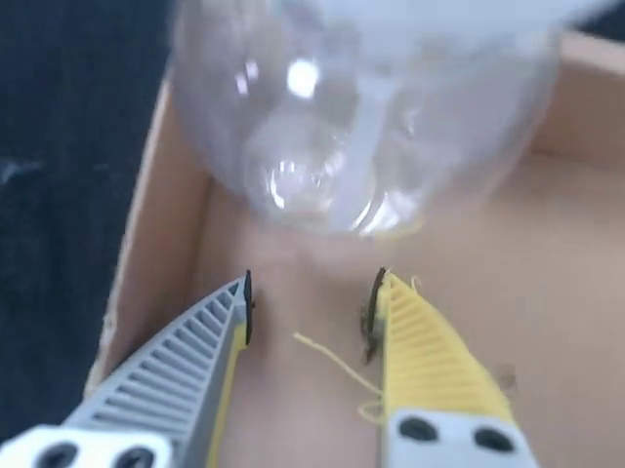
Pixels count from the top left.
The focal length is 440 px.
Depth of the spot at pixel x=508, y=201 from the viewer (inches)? around 5.3 in
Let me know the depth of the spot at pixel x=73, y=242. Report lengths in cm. around 13.2 cm
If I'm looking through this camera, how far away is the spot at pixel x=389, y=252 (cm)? around 13.3 cm
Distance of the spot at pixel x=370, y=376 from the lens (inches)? around 5.2 in
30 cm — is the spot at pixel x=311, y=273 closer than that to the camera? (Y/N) Y
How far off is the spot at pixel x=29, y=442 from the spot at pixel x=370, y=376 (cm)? around 8.9 cm
